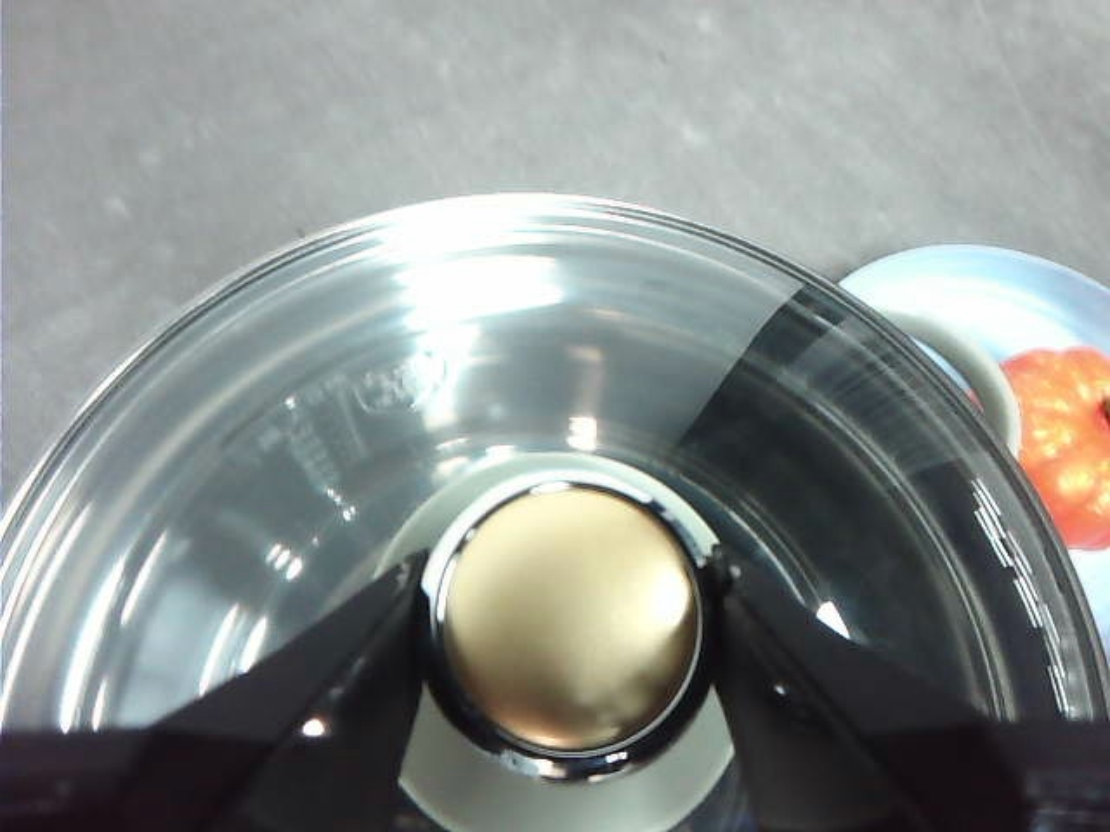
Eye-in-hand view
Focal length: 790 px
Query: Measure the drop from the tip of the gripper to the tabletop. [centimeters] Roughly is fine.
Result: The tool tip's height over the tabletop is 18 centimeters.
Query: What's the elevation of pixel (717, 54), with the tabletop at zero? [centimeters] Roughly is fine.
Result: Relative to the tabletop, the height of pixel (717, 54) is 0 centimeters.
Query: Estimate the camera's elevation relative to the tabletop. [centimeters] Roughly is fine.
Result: The camera is 31 centimeters above the tabletop.
